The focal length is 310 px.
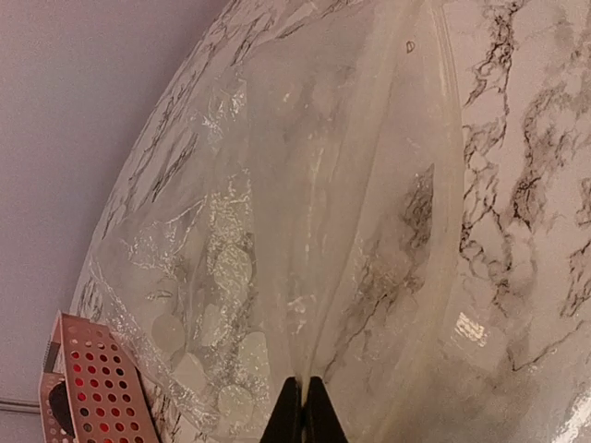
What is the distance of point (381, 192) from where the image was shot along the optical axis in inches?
6.72

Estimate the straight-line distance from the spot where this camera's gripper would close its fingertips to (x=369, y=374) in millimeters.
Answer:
65

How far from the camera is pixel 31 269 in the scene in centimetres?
45.4

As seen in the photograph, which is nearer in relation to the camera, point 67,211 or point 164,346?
point 164,346

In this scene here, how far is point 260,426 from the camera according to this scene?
170 millimetres

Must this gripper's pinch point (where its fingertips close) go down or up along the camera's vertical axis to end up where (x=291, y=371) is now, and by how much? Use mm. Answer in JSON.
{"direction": "down", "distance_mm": 32}

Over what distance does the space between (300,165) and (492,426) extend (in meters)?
0.195

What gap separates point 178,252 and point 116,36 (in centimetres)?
41.4

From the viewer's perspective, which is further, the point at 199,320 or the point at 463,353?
the point at 199,320

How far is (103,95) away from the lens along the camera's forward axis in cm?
43.0

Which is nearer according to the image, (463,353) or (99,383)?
(463,353)

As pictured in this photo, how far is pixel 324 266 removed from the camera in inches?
7.07

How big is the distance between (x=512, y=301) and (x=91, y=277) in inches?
22.18

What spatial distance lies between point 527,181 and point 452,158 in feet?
0.139

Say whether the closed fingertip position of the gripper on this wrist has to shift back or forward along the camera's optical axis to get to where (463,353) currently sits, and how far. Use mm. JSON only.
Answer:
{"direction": "forward", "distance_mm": 28}

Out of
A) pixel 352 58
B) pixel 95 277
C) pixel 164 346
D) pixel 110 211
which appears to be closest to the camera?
pixel 352 58

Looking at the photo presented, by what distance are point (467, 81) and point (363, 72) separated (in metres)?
0.079

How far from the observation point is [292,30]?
0.927ft

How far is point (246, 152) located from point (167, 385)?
220mm

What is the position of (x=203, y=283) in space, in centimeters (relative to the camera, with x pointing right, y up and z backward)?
(-7.9, -4.6, -24.3)

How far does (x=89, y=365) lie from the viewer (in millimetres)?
228

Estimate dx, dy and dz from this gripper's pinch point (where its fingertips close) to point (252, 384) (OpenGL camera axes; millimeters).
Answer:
(-33, -49, -91)

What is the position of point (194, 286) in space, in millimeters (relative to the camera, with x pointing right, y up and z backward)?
(-90, -50, -250)

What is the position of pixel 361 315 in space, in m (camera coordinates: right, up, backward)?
(0.032, -0.046, -0.157)

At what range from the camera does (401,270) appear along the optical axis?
0.151m

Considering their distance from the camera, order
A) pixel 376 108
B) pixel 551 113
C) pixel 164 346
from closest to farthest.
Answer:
pixel 551 113
pixel 376 108
pixel 164 346

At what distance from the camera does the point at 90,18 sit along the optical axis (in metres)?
0.351
